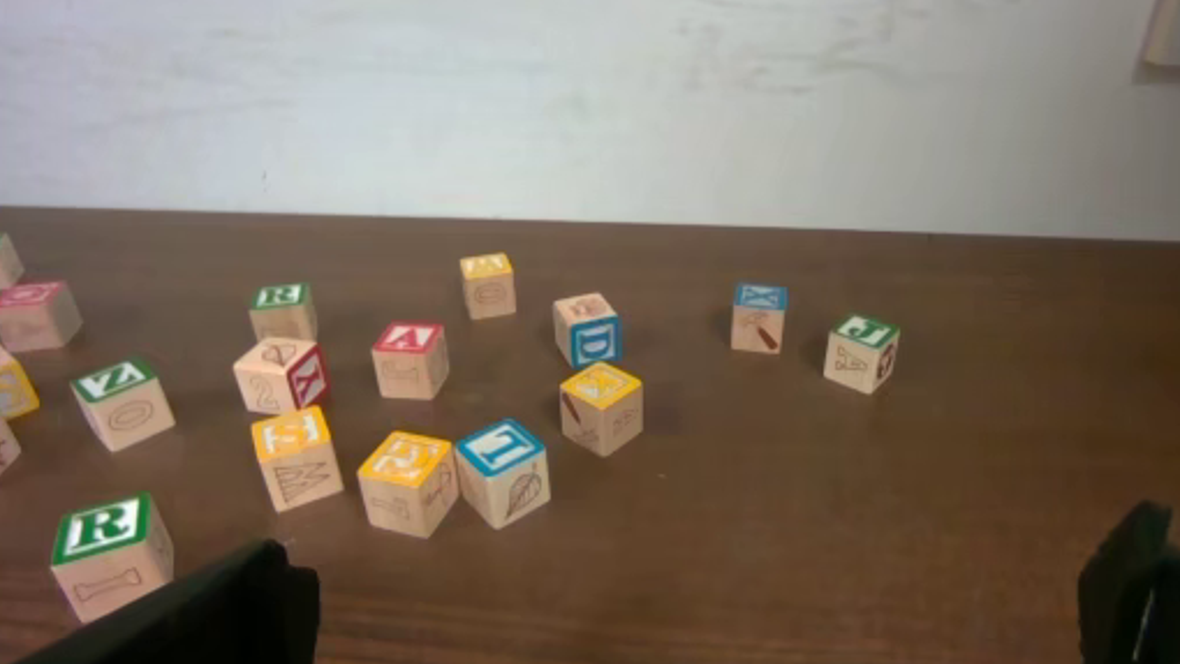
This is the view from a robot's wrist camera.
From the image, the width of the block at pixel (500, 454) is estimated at 4.2 cm.
